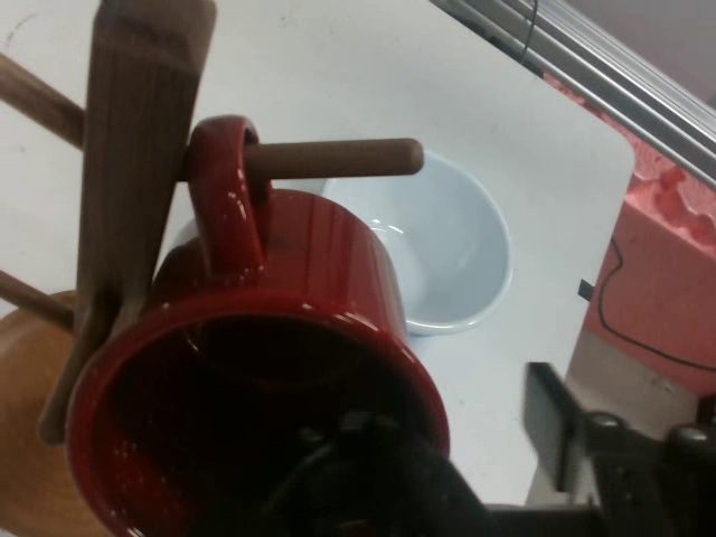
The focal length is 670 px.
Comparing the surface at (x=125, y=226) with the surface at (x=25, y=254), the nearer to the camera is the surface at (x=125, y=226).
Comparing the surface at (x=624, y=169) with the peg near (x=337, y=158), the nearer to the camera is the peg near (x=337, y=158).
Comparing the surface at (x=558, y=58) with the surface at (x=318, y=55), the nearer to the camera is the surface at (x=318, y=55).
Comparing the surface at (x=364, y=147) with the surface at (x=665, y=425), the nearer to the camera is the surface at (x=364, y=147).
The actual distance between the surface at (x=558, y=58) and the peg near (x=337, y=158) is close to 0.76 meters.
